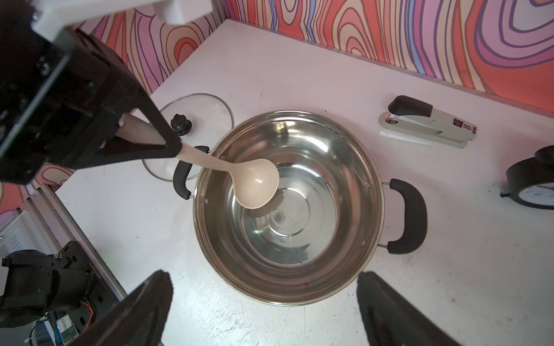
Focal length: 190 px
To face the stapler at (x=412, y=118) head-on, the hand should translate 0.273 m to the right and 0.010 m up.
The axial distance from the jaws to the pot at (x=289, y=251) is 0.190 m.
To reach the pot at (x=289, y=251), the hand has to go right.
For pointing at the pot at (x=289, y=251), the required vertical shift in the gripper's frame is down.
